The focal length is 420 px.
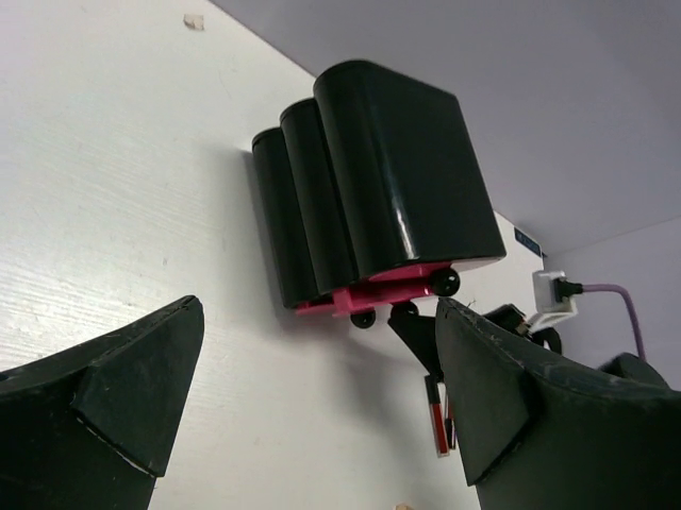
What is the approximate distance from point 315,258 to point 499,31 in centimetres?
38.4

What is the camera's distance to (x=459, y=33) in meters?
0.526

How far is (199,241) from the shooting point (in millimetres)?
419

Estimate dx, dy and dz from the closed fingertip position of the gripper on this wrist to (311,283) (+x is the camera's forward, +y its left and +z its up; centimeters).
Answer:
(26.0, 1.5, -0.7)

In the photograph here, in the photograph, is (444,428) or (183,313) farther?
(444,428)

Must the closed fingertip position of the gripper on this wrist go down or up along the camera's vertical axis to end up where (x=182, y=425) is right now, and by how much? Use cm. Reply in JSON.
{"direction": "down", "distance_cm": 12.7}

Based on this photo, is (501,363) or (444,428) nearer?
(501,363)

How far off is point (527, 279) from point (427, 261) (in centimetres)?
60.5

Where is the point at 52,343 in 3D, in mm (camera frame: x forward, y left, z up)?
(316, 214, -65)

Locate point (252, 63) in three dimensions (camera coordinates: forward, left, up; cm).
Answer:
(54.0, 10.4, 25.5)

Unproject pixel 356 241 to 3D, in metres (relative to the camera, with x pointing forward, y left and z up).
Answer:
(0.348, -0.020, 0.014)

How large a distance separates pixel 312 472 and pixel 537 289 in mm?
291

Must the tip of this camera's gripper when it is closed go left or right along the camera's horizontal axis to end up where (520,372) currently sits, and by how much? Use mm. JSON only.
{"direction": "right", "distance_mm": 42}

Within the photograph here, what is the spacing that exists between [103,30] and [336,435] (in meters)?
0.487

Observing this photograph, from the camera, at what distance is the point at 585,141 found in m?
0.662

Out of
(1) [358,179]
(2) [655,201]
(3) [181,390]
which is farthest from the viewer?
(2) [655,201]

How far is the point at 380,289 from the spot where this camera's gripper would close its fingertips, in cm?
24.9

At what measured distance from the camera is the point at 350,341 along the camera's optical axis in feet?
1.660

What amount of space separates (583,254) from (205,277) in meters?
0.864

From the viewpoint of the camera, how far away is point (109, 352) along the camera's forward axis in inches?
3.59

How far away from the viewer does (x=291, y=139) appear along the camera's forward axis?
1.355 ft

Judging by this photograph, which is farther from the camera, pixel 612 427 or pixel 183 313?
pixel 183 313

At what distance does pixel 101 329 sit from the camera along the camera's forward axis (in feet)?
1.115

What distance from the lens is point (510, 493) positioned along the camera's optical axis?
8.7cm

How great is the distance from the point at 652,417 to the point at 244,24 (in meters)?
0.619

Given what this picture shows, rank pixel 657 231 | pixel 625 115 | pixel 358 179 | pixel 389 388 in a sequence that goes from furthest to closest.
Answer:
pixel 657 231
pixel 625 115
pixel 389 388
pixel 358 179

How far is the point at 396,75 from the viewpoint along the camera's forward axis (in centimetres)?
38.9
